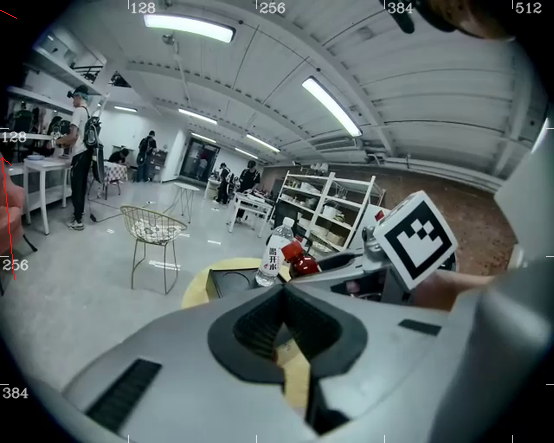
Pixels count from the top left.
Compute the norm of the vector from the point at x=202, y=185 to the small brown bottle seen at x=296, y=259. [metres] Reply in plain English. About 6.23 m, straight-line.
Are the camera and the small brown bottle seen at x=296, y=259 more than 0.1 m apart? yes
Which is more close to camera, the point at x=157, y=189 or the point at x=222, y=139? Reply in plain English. I'd say the point at x=157, y=189.
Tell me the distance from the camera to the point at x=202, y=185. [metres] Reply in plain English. 5.21 m, roughly.
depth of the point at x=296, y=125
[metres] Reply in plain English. I'd estimate 2.96 m.
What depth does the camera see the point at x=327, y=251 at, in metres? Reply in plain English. Somewhere near 2.36 m.
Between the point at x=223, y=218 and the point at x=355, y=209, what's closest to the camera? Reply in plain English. That would be the point at x=355, y=209.
